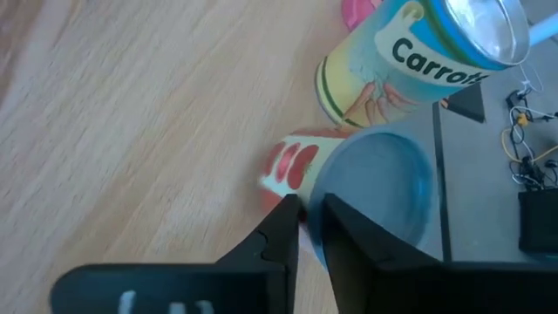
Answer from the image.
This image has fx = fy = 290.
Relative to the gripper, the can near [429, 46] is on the right.
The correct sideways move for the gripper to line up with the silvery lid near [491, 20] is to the right.
